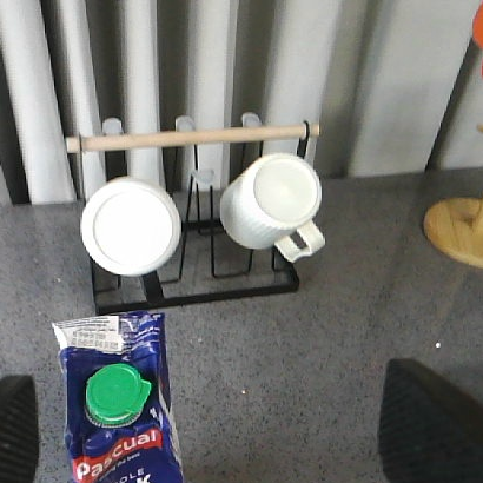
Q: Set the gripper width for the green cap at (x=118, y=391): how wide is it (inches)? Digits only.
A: 1.4
